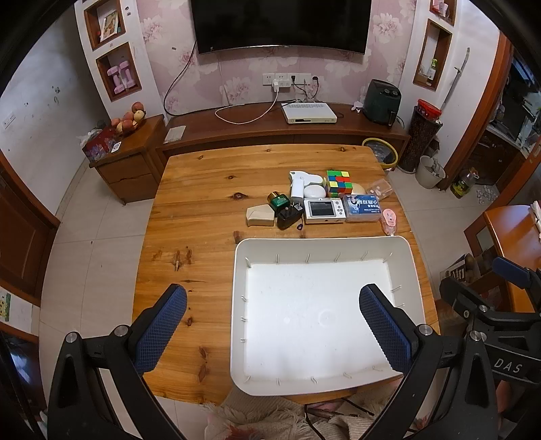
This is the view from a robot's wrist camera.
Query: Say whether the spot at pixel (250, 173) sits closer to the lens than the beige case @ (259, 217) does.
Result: nope
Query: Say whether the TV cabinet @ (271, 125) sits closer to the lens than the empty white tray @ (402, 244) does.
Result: nope
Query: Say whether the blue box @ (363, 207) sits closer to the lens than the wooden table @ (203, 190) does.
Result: yep
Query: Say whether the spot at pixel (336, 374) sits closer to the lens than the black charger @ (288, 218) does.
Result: yep
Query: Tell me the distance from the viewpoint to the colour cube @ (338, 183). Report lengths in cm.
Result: I'd say 43.4 cm.
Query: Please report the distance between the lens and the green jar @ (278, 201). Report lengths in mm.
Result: It's 425 mm away.
